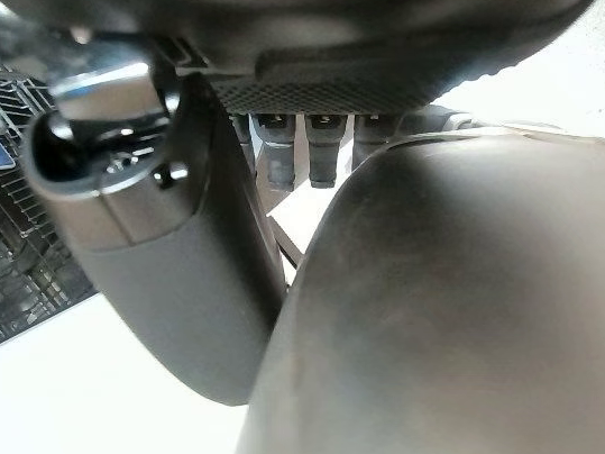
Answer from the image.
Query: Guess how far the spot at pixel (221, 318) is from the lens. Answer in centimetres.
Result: 6.5 cm, roughly.
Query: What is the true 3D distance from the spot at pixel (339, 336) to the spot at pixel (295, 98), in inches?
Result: Best guess: 1.9 in.
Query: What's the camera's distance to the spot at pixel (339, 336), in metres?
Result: 0.067 m or so.
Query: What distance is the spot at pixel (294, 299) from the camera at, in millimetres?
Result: About 73 mm.
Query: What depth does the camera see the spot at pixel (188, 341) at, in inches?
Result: 2.6 in, roughly.
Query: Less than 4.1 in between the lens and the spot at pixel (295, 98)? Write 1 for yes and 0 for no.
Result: 1
